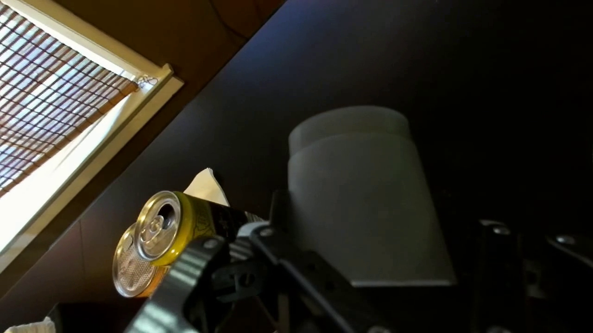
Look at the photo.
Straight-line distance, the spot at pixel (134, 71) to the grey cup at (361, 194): 106.2 centimetres.
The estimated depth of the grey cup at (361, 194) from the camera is 13.3 centimetres.
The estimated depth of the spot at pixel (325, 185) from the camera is 14.0 centimetres.
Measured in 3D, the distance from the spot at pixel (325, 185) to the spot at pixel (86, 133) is 122.0 centimetres.
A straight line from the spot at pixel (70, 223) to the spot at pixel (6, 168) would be 27.7 centimetres long.
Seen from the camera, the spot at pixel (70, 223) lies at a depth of 126.3 centimetres.
